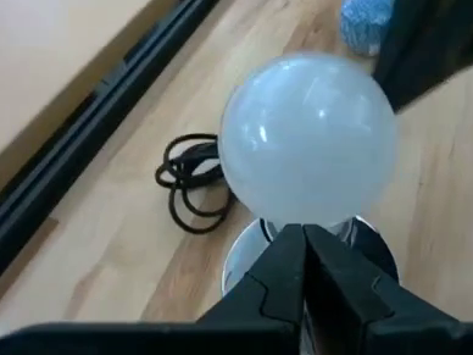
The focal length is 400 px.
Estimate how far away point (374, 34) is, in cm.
32.6
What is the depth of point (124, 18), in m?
0.427
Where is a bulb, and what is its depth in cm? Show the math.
Position in the image: (307, 127)
Opposite edges: (220, 135), (395, 144)
Span in pixels = √((395 − 220)² + (144 − 135)²) = 175 px
Actual span ≈ 5.7 cm
Distance from the camera = focal length × actual span ÷ span in pixels = 400 × 5.7 ÷ 175 = 13.0 cm
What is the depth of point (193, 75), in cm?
36.3
